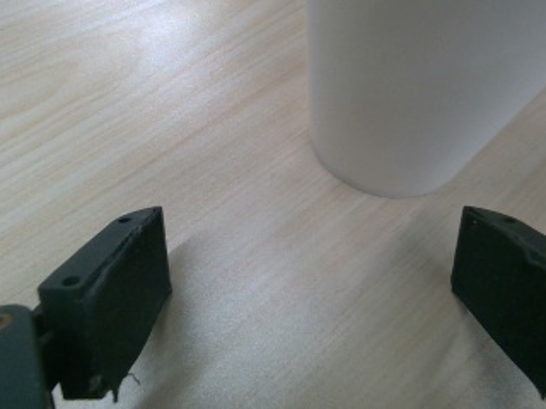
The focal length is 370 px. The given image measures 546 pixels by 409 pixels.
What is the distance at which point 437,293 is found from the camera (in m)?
0.11

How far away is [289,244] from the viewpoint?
0.12m

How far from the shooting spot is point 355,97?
0.314 feet

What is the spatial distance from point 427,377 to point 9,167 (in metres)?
0.16

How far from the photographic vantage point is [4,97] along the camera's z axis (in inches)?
6.08

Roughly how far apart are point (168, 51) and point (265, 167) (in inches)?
2.97

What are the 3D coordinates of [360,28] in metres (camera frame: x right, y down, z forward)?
(0.019, -0.038, 0.079)

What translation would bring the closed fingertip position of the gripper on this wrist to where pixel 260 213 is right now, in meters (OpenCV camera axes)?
(-0.015, -0.004, 0.013)

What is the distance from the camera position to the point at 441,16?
0.220 ft

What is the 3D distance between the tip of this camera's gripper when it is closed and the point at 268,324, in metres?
0.03

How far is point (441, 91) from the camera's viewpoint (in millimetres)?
82

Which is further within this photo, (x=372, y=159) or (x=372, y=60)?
(x=372, y=159)

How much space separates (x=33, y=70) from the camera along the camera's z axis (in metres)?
0.16

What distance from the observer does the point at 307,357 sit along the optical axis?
105 mm

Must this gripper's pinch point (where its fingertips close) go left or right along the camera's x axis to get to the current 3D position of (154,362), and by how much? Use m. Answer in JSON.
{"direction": "left", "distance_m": 0.044}

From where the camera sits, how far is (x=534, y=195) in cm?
12.6

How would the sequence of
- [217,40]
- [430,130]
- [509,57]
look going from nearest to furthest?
[509,57] < [430,130] < [217,40]

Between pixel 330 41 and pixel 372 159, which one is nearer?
pixel 330 41

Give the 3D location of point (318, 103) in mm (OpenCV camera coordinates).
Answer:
(14, -31, 114)

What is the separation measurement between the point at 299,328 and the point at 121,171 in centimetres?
8.3

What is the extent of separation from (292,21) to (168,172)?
9.5 centimetres

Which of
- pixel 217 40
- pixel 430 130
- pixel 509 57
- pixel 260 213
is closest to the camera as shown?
pixel 509 57

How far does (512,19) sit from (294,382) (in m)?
0.10

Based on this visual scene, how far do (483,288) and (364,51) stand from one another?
6.1 cm

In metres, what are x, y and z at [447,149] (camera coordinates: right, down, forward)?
(0.049, -0.015, 0.103)

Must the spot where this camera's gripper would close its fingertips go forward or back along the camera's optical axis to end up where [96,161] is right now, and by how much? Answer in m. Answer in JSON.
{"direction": "forward", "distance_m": 0.023}
